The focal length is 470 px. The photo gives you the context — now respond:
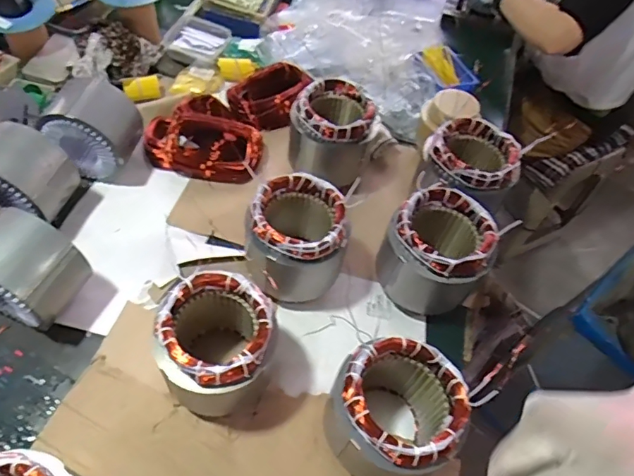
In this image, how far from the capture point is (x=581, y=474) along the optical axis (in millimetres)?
322

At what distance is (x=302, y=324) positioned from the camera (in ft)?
2.473

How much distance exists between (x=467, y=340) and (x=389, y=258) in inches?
7.78

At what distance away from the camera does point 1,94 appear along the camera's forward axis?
0.864m

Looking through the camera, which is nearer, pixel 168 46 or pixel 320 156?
pixel 320 156

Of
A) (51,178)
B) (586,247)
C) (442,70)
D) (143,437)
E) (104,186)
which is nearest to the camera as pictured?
(143,437)

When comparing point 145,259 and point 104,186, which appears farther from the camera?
point 104,186

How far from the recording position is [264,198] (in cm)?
69.4

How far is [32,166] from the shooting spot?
0.707 meters

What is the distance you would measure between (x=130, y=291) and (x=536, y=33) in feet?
3.568

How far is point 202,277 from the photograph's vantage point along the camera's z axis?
595mm

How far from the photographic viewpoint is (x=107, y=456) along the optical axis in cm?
60.9

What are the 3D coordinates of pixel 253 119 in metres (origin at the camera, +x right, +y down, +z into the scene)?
(-0.138, -0.255, 1.007)

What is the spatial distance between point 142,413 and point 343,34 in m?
0.853

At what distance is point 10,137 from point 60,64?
35.8cm

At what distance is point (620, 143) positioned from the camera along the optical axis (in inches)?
67.36

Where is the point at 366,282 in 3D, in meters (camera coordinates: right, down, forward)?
(0.083, 0.076, 0.819)

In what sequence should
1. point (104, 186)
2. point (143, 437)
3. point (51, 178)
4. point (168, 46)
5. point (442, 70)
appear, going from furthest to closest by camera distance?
point (442, 70), point (168, 46), point (104, 186), point (51, 178), point (143, 437)

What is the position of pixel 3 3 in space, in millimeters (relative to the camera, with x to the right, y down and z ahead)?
(-631, -470, 899)

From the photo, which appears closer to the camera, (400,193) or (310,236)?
(310,236)

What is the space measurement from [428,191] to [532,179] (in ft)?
3.427

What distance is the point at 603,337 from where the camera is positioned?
1.000 m

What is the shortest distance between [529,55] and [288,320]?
3.743 feet
